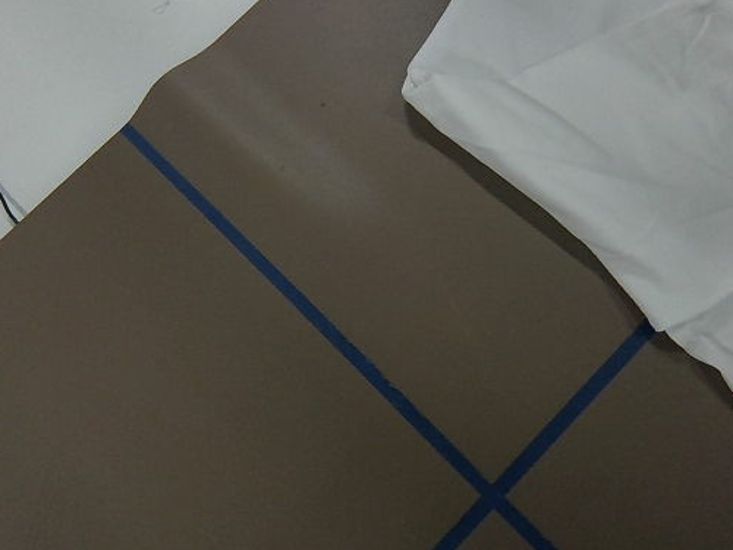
Question: What's the as-the-crow-flies distance from pixel (241, 411) to pixel (444, 238)?
A. 33cm
B. 18cm
Answer: B.

Question: Could you figure out which of pixel (151, 38) and pixel (692, 220) is farther away?
A. pixel (151, 38)
B. pixel (692, 220)
Answer: A.

Question: Pixel (241, 411) and pixel (707, 475): which of them is farther from the lens?
A. pixel (241, 411)
B. pixel (707, 475)
Answer: A.

Question: What's the range from the camera to pixel (444, 238)?
A. 77cm
B. 123cm
C. 48cm
Answer: C.

Question: how far between pixel (151, 38) and pixel (654, 165)
A. 244cm
B. 52cm
C. 113cm
Answer: B.

Question: Looking at this photo, what's the depth of pixel (654, 165)?
A. 46cm
B. 32cm
C. 22cm
D. 67cm
Answer: A.

Question: Please tell me the depth of pixel (135, 307) as seen from the camera.
A. 17cm
B. 35cm
C. 50cm
D. 25cm
Answer: C.

